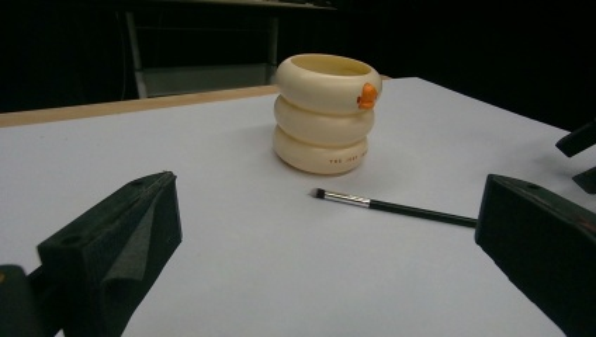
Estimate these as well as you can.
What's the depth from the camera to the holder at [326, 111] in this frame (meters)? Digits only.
0.269
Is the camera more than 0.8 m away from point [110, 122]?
nope
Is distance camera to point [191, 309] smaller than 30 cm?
yep
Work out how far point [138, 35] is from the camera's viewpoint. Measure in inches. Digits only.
58.5
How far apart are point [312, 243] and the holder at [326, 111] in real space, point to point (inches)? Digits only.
4.5
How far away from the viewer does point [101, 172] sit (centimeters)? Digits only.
28.1
